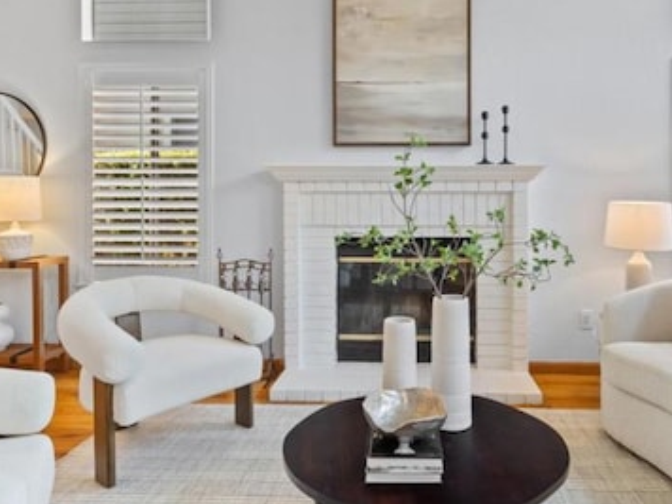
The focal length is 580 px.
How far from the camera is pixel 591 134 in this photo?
3.54m

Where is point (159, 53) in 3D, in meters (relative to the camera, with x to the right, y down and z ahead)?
(-1.15, -1.32, 3.92)

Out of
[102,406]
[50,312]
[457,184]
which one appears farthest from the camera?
[50,312]

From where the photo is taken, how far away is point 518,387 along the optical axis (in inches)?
129

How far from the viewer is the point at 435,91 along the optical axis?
143 inches

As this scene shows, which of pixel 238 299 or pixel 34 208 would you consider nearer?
pixel 238 299

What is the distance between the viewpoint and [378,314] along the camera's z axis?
3.79 m

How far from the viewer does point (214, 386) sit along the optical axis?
2.72m

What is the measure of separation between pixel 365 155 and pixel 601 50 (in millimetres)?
1665

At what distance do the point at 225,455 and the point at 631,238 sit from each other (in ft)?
7.91

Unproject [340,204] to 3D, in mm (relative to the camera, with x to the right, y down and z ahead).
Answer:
(43, -302, 3656)

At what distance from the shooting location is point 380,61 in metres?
3.66

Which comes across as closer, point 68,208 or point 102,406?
point 102,406

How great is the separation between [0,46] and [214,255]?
198cm

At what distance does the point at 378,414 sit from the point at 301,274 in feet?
6.56

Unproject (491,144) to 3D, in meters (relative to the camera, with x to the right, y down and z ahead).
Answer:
(1.01, -0.70, 3.63)

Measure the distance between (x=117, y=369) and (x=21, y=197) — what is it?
1946mm

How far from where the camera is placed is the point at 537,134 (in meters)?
3.58

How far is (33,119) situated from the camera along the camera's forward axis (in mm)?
4042

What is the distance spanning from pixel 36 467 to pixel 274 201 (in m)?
2.47

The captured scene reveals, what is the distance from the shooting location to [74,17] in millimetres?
3960

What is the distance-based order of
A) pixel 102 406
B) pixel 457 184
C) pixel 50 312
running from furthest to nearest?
pixel 50 312 → pixel 457 184 → pixel 102 406

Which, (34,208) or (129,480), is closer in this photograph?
(129,480)
